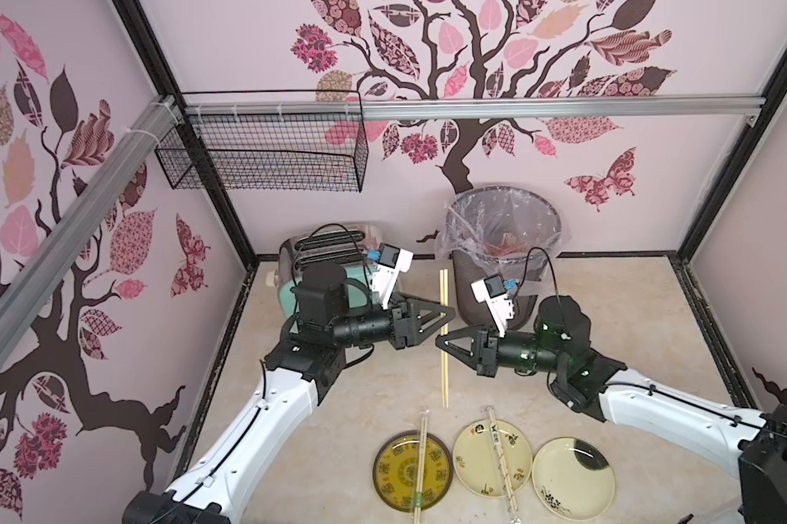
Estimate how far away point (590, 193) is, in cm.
116.3
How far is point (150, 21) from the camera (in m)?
0.813
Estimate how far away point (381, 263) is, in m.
0.652
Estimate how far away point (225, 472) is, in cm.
44.2
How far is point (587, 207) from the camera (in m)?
1.191
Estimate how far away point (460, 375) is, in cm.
100.5
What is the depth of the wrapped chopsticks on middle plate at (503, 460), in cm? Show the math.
Edges: (489, 407), (517, 513)
Actual size ≈ 19.9 cm
Apparent size = √((517 − 489)² + (513 − 407)²) = 110 px
Focal length ≈ 460 px
Distance from the camera = focal length × actual size ÷ apparent size = 460 × 19.9 ÷ 110 = 83.2 cm
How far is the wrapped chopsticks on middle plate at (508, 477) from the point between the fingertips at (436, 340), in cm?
31.7
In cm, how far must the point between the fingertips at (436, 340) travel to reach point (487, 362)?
10.0
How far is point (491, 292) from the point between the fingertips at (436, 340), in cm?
12.1
